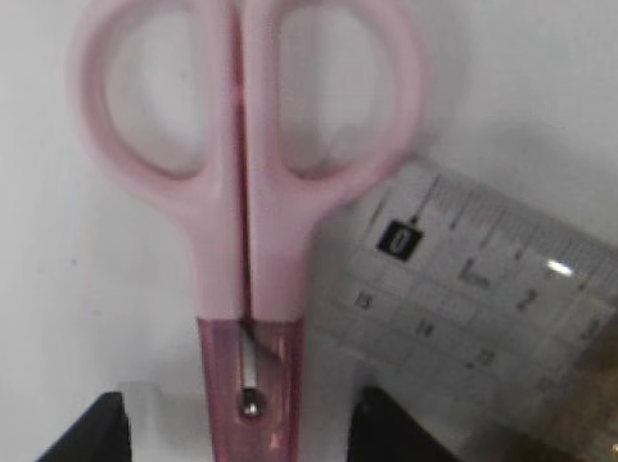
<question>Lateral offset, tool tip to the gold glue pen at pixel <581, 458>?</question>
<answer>Should be 5.6 cm right.</answer>
